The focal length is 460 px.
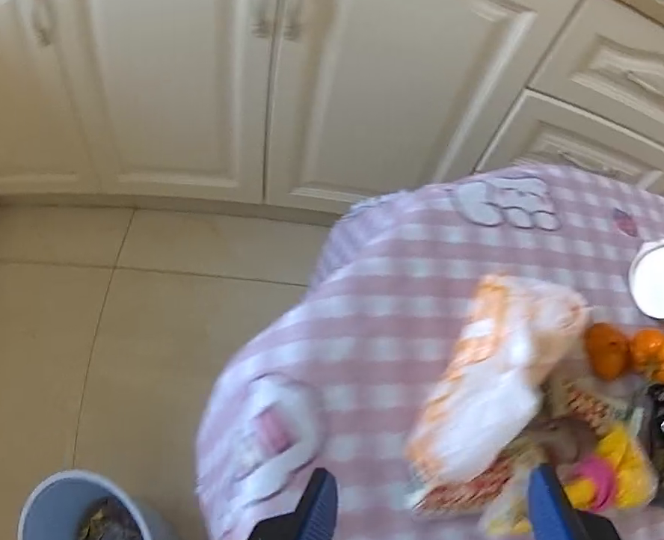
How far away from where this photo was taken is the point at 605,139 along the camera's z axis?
0.725 m

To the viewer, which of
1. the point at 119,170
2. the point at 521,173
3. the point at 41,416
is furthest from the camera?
the point at 119,170

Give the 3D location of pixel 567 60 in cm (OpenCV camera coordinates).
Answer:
(34.5, -35.4, 61.0)

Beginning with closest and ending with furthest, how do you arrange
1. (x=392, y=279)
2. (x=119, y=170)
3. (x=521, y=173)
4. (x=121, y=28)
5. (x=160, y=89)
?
(x=392, y=279), (x=521, y=173), (x=121, y=28), (x=160, y=89), (x=119, y=170)

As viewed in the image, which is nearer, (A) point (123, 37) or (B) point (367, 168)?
(A) point (123, 37)

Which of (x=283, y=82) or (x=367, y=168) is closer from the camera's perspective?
(x=283, y=82)

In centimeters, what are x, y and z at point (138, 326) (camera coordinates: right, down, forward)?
(-43.5, 10.5, 95.9)

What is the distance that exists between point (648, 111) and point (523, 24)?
287mm

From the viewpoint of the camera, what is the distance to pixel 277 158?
0.914m

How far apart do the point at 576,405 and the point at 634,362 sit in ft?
0.195

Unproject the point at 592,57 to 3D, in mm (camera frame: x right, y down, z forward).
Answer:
(380, -361, 590)

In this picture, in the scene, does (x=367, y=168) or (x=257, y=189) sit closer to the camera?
(x=367, y=168)

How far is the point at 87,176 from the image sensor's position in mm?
970

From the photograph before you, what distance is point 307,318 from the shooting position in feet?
0.779

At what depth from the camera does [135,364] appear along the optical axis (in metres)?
0.915

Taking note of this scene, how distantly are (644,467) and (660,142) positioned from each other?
77.8cm

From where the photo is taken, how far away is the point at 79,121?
81.9 cm

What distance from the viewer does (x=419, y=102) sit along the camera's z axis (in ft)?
2.467

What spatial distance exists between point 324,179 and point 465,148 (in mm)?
297

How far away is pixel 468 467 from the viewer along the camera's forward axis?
0.157 m

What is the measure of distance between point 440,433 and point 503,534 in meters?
0.082

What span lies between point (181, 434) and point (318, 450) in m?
0.759

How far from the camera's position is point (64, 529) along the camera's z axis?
62.0cm
